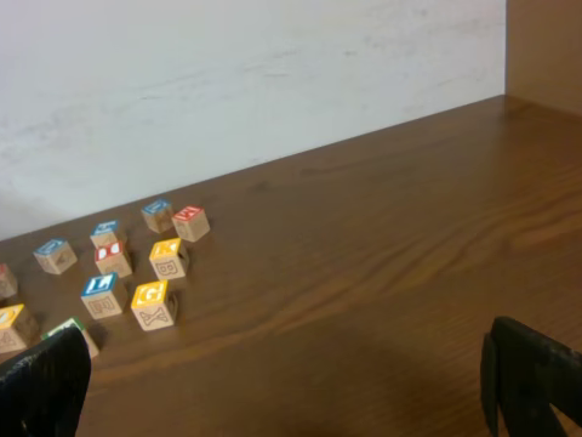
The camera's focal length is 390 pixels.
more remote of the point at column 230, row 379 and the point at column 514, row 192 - The point at column 514, row 192
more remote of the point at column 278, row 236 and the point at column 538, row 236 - The point at column 278, row 236
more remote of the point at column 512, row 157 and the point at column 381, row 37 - The point at column 381, row 37
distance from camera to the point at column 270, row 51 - 556mm
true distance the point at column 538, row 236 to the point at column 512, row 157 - 170mm
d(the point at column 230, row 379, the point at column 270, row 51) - 443mm
